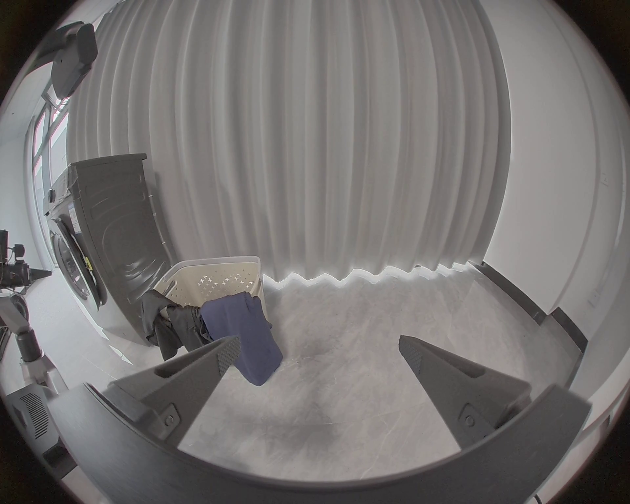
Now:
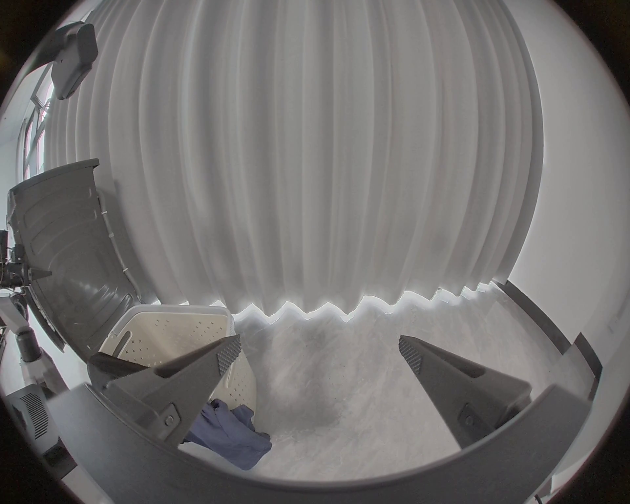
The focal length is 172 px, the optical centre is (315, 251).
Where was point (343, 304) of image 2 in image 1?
[336, 273]
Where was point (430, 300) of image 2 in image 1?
[409, 273]
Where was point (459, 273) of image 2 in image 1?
[433, 252]
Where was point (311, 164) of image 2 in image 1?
[311, 166]
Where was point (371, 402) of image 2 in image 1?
[358, 339]
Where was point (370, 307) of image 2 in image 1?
[359, 277]
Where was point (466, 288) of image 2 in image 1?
[441, 266]
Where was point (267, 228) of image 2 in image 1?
[280, 210]
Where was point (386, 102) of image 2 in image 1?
[363, 122]
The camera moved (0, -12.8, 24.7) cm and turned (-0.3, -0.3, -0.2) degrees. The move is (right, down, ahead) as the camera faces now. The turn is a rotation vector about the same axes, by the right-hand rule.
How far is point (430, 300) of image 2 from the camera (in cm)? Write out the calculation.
Same point in image 1: (409, 273)
Lens distortion: too large to triangulate
Depth by eye ~ 85.7 cm
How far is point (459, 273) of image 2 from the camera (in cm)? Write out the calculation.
Same point in image 1: (433, 252)
Lens distortion: too large to triangulate
Depth by eye ~ 77.8 cm
